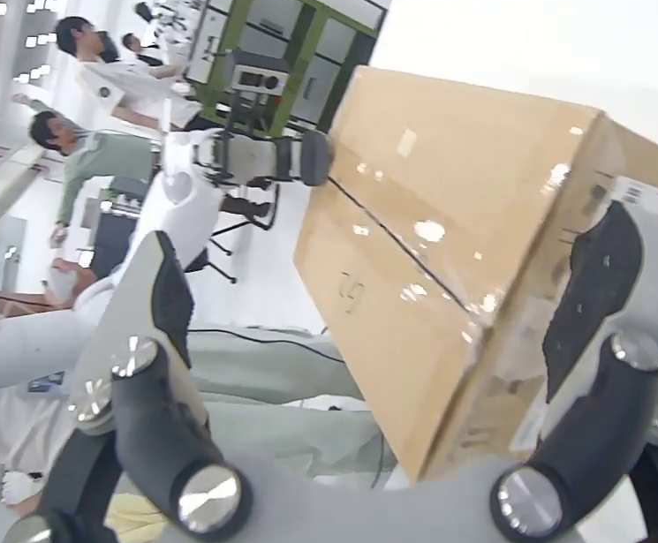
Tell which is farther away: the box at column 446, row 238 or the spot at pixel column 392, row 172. Probably the spot at pixel column 392, row 172.
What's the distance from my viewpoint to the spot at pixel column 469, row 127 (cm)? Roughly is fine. I'd say 25 centimetres.
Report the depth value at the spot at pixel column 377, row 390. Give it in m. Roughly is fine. Estimated at 0.31 metres.
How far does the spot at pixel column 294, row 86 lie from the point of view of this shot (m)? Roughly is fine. I'd say 1.82 metres.
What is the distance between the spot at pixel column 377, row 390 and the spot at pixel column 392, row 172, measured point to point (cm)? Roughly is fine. I'd say 16 centimetres.
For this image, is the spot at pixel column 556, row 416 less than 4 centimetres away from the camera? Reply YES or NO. NO
